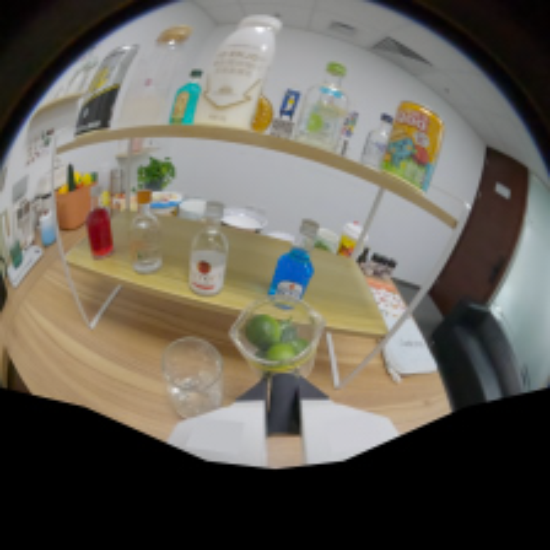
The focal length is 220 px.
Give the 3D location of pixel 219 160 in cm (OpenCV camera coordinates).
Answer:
(-50.8, -106.4, 172.0)

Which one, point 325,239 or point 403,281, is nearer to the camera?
point 325,239

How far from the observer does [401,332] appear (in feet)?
1.56

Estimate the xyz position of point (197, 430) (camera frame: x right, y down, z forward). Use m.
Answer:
(-0.030, 0.060, 0.063)

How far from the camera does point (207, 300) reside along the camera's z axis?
0.726ft

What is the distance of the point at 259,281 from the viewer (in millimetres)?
272

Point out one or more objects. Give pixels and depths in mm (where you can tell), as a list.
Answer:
- dark door (497, 209)
- wooden table (99, 344): 266 mm
- blue bottle (293, 271): 216 mm
- small plant (155, 173): 1120 mm
- clear glass bowl (278, 340)
- black chair (472, 354)

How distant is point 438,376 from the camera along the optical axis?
39.3cm

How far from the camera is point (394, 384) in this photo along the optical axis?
363 mm

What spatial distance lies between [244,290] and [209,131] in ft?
0.58

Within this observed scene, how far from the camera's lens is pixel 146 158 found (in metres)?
1.33

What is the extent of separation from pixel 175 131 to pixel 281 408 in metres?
0.20

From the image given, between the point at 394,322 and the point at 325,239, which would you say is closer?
the point at 394,322

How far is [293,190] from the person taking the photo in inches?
73.86

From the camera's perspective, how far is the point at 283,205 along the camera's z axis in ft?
6.44

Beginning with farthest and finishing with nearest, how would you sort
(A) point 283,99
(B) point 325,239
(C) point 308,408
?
(A) point 283,99 > (B) point 325,239 > (C) point 308,408

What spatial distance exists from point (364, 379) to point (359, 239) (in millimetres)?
276

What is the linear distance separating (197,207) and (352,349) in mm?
584
